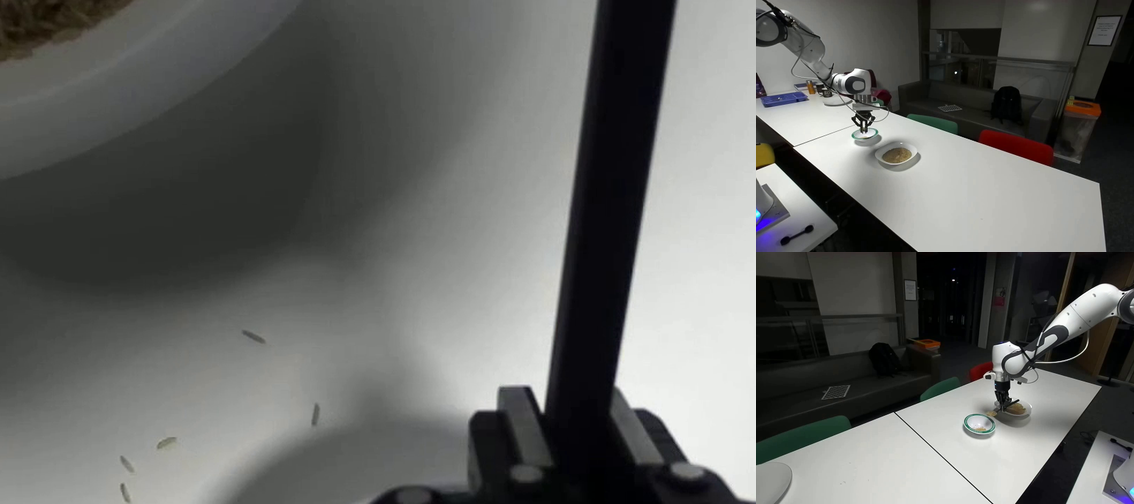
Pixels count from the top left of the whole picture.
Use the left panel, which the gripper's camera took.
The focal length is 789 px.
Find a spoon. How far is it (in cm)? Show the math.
Position in the image: (613, 182)
Edges: (572, 198), (643, 207)
Size in the image = sqrt((643 - 572)^2 + (207 - 198)^2) = 72 px
True size: about 1.2 cm
Depth = focal length * true size / size in the image = 789 * 1.2 / 72 = 13.1 cm
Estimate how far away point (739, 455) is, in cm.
30.1
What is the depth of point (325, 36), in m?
0.25
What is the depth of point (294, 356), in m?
0.27
